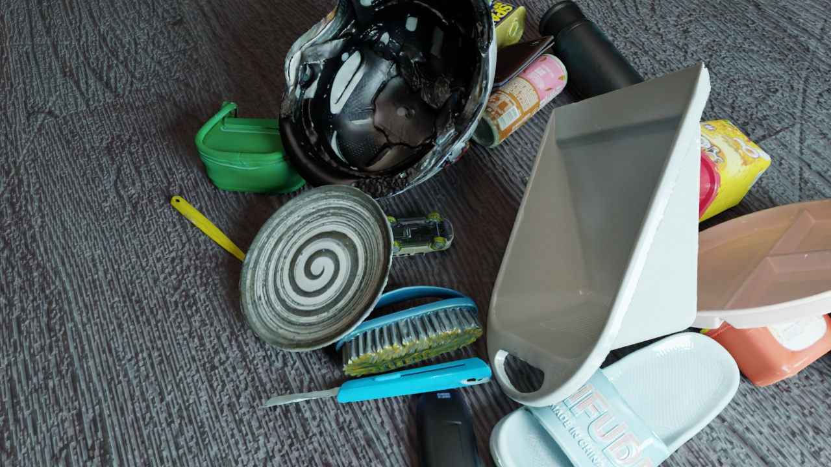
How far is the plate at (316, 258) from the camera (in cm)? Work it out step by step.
Edge pixels: (315, 188), (315, 350)
Real size parallel to the image plane ≈ 16.4 cm
Size in the image = 350 - 188 = 162 px
Focal length ≈ 600 px
Depth = focal length × real size / size in the image = 600 × 16.4 / 162 = 60.7 cm
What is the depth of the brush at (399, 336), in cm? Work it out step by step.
Edge pixels: (336, 349), (474, 303)
Real size parallel to the image plane ≈ 14.3 cm
Size in the image = √((474 - 336)² + (349 - 303)²) = 145 px
Depth = focal length × real size / size in the image = 600 × 14.3 / 145 = 59.2 cm
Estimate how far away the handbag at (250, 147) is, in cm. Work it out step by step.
Edge pixels: (195, 136), (304, 183)
Real size parallel to the image plane ≈ 14.6 cm
Size in the image = √((304 - 195)² + (183 - 136)²) = 119 px
Depth = focal length × real size / size in the image = 600 × 14.6 / 119 = 73.6 cm
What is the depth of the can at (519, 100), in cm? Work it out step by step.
Edge pixels: (471, 138), (562, 62)
Real size parallel to the image plane ≈ 15.1 cm
Size in the image = √((562 - 471)² + (138 - 62)²) = 119 px
Depth = focal length × real size / size in the image = 600 × 15.1 / 119 = 76.1 cm
